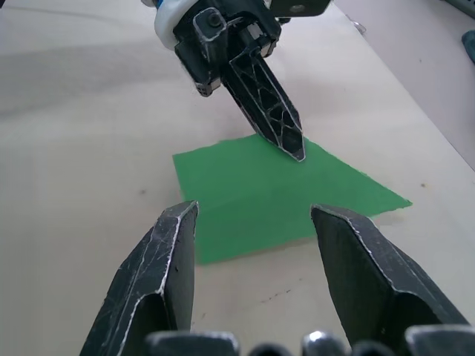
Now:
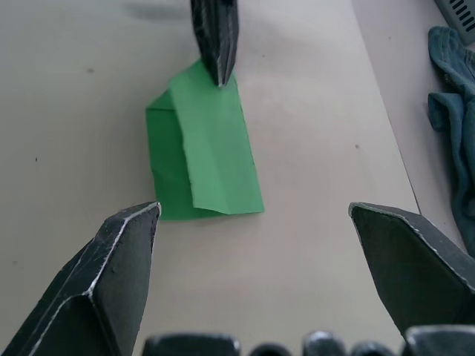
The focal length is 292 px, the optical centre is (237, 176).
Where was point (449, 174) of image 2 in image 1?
out of view
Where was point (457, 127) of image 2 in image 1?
out of view
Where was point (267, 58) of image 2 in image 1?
hidden
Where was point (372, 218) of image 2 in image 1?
on the gripper
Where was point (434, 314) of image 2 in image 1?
on the gripper
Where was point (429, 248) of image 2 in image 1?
on the gripper
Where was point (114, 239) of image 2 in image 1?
on the gripper
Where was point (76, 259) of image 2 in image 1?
on the gripper
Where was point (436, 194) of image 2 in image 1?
out of view
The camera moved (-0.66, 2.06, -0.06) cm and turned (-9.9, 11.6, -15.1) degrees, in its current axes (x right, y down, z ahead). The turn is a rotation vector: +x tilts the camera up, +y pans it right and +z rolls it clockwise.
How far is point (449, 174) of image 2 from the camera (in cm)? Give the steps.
Match in image 1: out of view, so can't triangulate
Estimated depth ≈ 32.9 cm
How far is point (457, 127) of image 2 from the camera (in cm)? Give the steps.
Match in image 1: out of view, so can't triangulate
Estimated depth ≈ 30.4 cm
